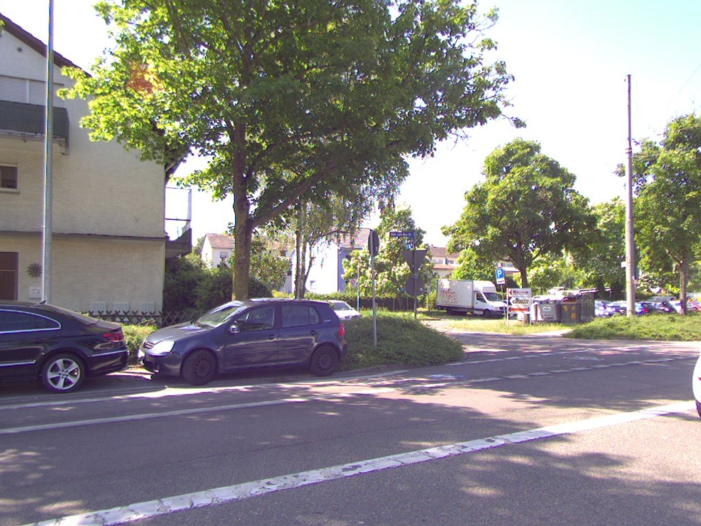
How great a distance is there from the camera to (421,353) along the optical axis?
489 inches

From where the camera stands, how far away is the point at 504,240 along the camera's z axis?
100 ft

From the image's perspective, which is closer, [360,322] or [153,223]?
[360,322]

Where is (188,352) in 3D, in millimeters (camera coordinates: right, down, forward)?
(-2844, 1502, 8947)

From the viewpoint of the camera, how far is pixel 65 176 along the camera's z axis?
16.7 meters

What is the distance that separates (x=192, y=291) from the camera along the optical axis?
59.0 ft

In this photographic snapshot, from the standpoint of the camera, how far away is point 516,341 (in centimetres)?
1757

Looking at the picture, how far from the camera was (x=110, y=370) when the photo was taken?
9649 millimetres

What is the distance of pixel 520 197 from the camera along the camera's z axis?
27750 millimetres

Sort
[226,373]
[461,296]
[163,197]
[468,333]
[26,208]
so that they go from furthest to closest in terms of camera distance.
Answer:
[461,296] → [468,333] → [163,197] → [26,208] → [226,373]

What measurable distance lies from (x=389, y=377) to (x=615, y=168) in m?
21.5

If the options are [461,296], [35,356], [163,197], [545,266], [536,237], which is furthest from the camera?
[545,266]

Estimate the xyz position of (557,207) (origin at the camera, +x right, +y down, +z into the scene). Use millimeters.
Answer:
(10780, -2748, 28366)

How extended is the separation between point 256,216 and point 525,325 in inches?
633

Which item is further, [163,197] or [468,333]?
[468,333]

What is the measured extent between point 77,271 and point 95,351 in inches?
389

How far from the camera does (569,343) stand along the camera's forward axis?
658 inches

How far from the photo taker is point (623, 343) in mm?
16398

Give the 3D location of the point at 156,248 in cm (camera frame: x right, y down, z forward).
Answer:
(-683, -49, 1794)

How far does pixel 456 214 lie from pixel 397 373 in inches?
813

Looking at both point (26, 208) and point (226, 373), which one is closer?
point (226, 373)

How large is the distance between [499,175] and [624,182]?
556cm

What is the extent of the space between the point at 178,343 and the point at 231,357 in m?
0.99
